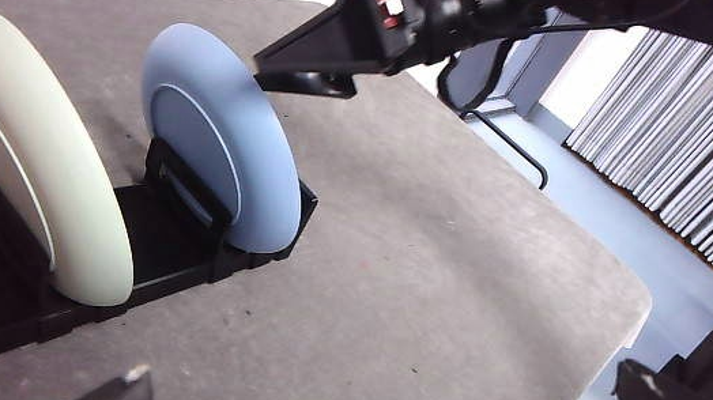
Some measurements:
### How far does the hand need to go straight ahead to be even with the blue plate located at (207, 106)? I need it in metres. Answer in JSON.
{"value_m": 0.338}

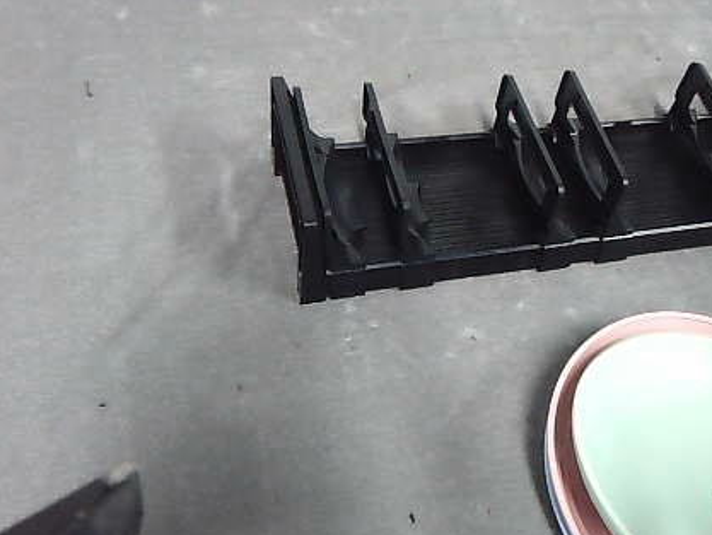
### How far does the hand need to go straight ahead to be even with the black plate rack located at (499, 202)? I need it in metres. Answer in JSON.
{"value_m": 0.431}

